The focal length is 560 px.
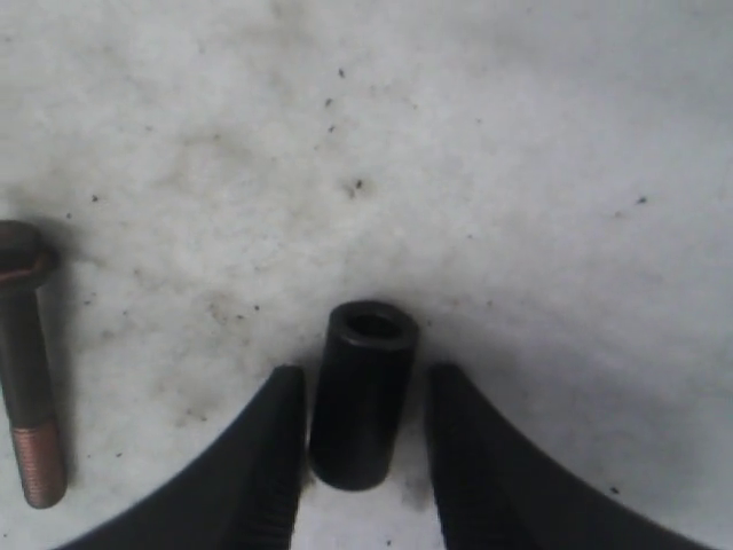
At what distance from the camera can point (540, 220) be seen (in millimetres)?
102

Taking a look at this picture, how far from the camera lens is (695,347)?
0.10m

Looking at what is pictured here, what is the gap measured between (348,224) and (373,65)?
29mm

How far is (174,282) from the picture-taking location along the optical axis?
0.12 meters

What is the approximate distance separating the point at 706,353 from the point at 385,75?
78mm

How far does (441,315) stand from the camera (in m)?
0.11

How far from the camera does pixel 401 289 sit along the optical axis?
11.1cm

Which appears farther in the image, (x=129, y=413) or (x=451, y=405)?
(x=129, y=413)

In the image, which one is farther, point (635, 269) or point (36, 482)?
point (36, 482)

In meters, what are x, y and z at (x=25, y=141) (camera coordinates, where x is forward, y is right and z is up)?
(0.114, -0.069, 0.022)

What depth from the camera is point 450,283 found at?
0.357 ft

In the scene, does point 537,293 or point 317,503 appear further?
point 317,503

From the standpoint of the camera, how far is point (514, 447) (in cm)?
8.4

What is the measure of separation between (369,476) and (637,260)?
65 millimetres

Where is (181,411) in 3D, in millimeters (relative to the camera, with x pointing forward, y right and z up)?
(131, -43, -38)

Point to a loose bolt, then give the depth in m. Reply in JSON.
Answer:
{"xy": [28, 366], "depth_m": 0.123}

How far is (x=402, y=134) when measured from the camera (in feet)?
0.33
